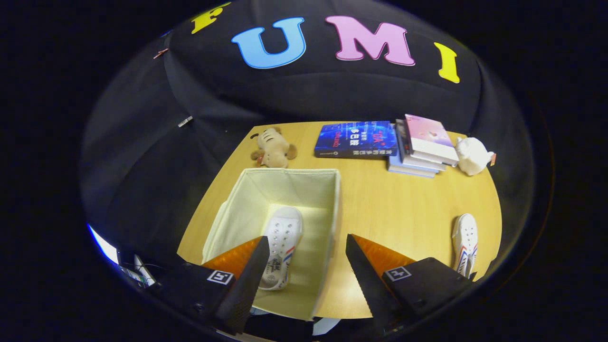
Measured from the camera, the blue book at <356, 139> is 48 centimetres away.
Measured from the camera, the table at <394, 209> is 35 centimetres away.
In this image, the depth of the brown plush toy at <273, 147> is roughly 52 centimetres.
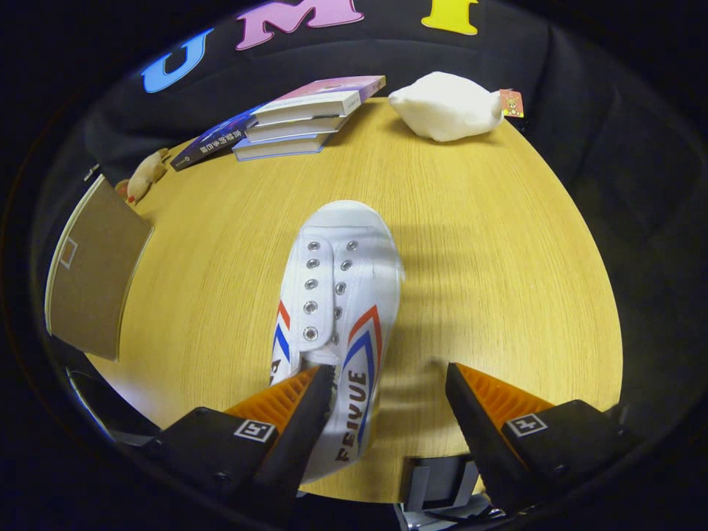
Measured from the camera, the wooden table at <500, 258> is 19 centimetres away.
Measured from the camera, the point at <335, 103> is 25 centimetres away.
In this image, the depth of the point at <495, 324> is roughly 16 centimetres.
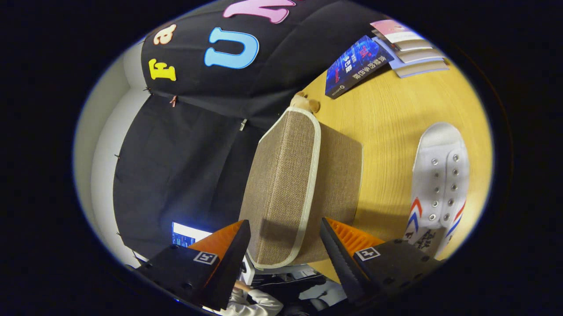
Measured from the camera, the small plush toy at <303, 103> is 50 centimetres away.
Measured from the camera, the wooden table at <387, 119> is 23 centimetres away.
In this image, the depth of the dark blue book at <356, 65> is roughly 25 centimetres.
